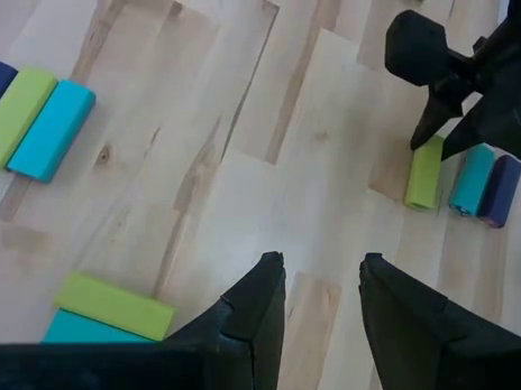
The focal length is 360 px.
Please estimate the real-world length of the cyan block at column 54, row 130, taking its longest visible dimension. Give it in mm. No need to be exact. 75 millimeters
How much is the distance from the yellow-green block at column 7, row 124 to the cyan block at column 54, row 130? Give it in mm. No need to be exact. 29 millimeters
